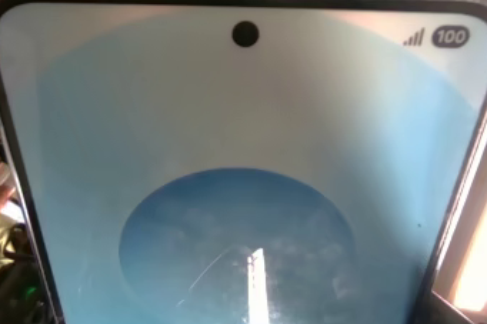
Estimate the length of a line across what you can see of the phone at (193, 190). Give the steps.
Real span ≈ 6.9 cm
Opposite edges: (19, 190), (466, 190)
Span in the image = 466 - 19 = 447 px
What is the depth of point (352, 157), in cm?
6.8
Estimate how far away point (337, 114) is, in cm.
6.5
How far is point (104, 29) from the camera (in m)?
0.060
